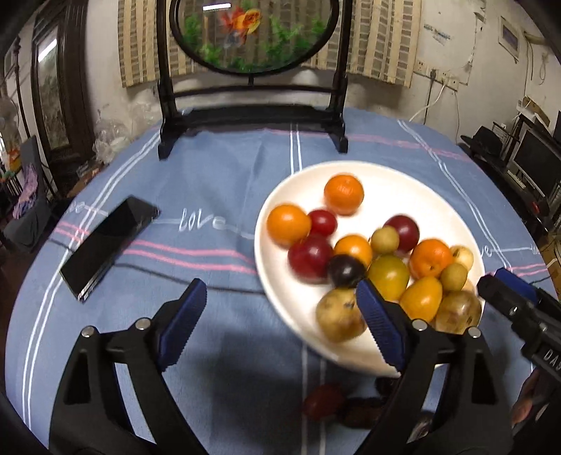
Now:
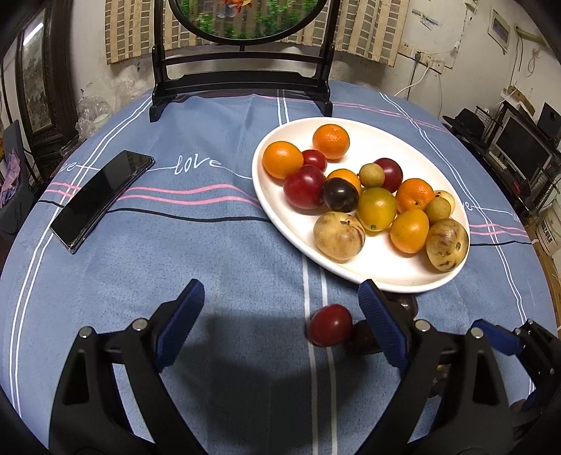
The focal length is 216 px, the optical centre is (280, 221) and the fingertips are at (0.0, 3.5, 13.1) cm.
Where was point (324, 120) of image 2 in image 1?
[337, 166]
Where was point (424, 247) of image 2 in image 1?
[433, 320]
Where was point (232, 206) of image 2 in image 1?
[234, 276]
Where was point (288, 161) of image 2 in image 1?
[294, 229]
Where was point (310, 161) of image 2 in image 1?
[318, 225]
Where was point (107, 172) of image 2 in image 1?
[113, 220]
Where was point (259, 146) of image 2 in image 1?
[264, 206]
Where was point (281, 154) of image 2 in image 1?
[286, 219]
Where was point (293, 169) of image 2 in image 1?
[299, 236]
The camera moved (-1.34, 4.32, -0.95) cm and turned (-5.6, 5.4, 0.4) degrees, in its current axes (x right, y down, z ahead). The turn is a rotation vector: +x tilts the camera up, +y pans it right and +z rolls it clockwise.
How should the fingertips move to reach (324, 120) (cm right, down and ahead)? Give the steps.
Same point in image 1: (337, 166)
Lens distortion: too large to triangulate
Estimated depth ≈ 27.1 cm
Right of the camera ≈ 6.1 cm
Down from the camera ≈ -14.0 cm
From the fingertips = (right, down, depth) - fingertips = (6.1, -14.0, 27.1) - (0.0, 3.5, 13.1) = (6.1, -17.5, 14.0) cm
Between the fingers? no
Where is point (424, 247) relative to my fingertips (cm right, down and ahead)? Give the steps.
Same point in image 1: (433, 320)
Lens distortion: too large to triangulate
Estimated depth ≈ 18.3 cm
Right of the camera ≈ 14.6 cm
Down from the camera ≈ 2.7 cm
From the fingertips = (right, down, depth) - fingertips = (14.6, 2.7, 18.3) - (0.0, 3.5, 13.1) = (14.6, -0.8, 5.2) cm
Between the fingers? no
